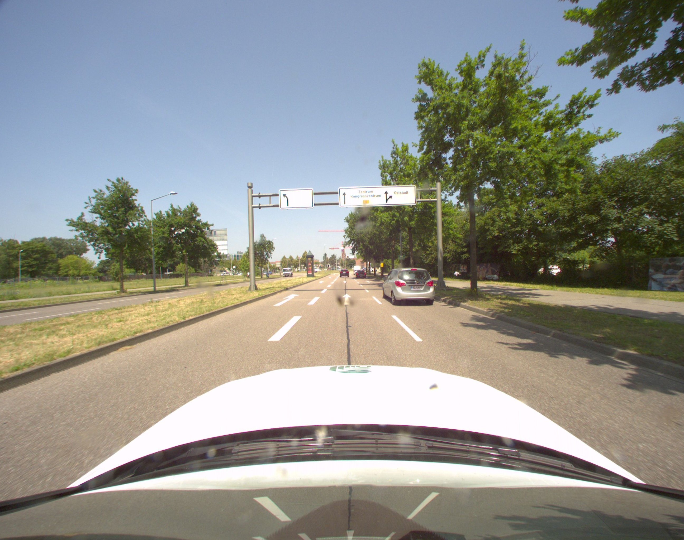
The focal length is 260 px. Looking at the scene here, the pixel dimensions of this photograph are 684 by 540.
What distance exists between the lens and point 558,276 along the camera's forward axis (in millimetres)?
18891

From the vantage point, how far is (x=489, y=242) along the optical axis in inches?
864

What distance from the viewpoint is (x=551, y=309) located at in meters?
7.99

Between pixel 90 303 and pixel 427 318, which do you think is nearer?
pixel 427 318

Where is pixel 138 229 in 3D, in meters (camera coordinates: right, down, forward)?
(-18.82, -3.47, 23.09)

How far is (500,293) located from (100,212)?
30.2 meters

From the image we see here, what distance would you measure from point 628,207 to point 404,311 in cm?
1606

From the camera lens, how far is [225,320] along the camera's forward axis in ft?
26.0

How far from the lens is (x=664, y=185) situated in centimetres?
1320

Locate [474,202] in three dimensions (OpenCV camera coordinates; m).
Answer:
(5.93, -3.05, 11.88)

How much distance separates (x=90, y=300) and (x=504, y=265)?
33862mm

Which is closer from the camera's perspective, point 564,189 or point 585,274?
point 564,189

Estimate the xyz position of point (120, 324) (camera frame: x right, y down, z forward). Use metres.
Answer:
(-5.96, 1.46, 6.72)

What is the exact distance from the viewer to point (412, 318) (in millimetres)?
7741

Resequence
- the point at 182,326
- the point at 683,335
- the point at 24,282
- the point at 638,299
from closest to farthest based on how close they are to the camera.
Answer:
the point at 683,335
the point at 182,326
the point at 638,299
the point at 24,282

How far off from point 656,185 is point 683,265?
426 centimetres

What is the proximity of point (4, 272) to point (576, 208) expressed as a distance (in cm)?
11657

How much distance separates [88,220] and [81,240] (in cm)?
172

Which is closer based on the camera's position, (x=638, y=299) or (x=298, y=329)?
(x=298, y=329)

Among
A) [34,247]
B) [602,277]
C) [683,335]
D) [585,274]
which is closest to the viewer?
[683,335]

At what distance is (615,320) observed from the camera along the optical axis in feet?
20.6

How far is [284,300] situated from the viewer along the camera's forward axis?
1278cm

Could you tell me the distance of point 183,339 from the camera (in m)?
5.79
